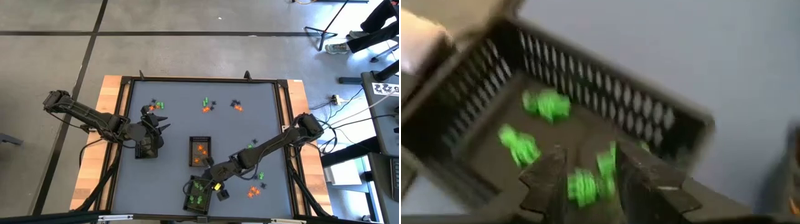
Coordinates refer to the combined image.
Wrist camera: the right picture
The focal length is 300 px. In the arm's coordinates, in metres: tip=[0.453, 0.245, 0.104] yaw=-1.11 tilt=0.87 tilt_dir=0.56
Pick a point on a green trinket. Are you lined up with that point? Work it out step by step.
Green trinket: pixel (582, 186)
Going straight down, the gripper lands at: (595, 206)
Error right in the image ≈ -0.006 m
Error up in the image ≈ 0.012 m
Image right, in the arm's axes = (cos(yaw), sin(yaw)) = (cos(-1.11), sin(-1.11)) = (0.445, -0.896)
Image up, in the arm's axes = (-sin(yaw), cos(yaw)) = (0.896, 0.445)
Move = error right × image right + error up × image up = -0.006 × (0.445, -0.896) + 0.012 × (0.896, 0.445) = (0.008, 0.011) m
Target = tip + move = (0.453, 0.245) + (0.008, 0.011) = (0.461, 0.256) m
Length of the move = √(0.008² + 0.011²) = 0.014 m
Lined up (within 0.02 m)? 0.014 < 0.02, so yes
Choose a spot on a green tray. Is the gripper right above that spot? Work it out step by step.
Green tray: pixel (588, 81)
Going straight down, the gripper lands at: (595, 206)
Error right in the image ≈ 0.001 m
Error up in the image ≈ 0.071 m
Image right, in the arm's axes = (cos(yaw), sin(yaw)) = (cos(-1.11), sin(-1.11)) = (0.445, -0.896)
Image up, in the arm's axes = (-sin(yaw), cos(yaw)) = (0.896, 0.445)
Move = error right × image right + error up × image up = 0.001 × (0.445, -0.896) + 0.071 × (0.896, 0.445) = (0.064, 0.031) m
Target = tip + move = (0.453, 0.245) + (0.064, 0.031) = (0.517, 0.276) m
Length of the move = √(0.064² + 0.031²) = 0.071 m
Lined up (within 0.02 m)? 0.071 ≥ 0.02, so no
